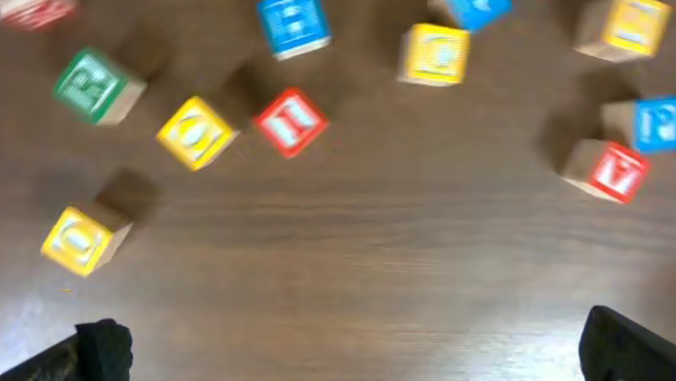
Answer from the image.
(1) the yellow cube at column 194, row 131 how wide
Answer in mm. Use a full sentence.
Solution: A grasp on the yellow cube at column 194, row 131 requires a jaw opening of about 32 millimetres.
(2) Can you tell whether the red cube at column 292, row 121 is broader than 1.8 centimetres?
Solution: yep
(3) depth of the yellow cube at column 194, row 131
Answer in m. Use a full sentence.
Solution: Seen from the camera, the yellow cube at column 194, row 131 lies at a depth of 0.241 metres.
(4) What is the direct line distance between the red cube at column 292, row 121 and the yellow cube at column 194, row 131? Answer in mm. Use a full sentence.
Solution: The direct distance between the red cube at column 292, row 121 and the yellow cube at column 194, row 131 works out to 54 millimetres.
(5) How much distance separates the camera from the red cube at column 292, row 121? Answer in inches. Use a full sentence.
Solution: In this image, the depth of the red cube at column 292, row 121 is roughly 9.6 inches.
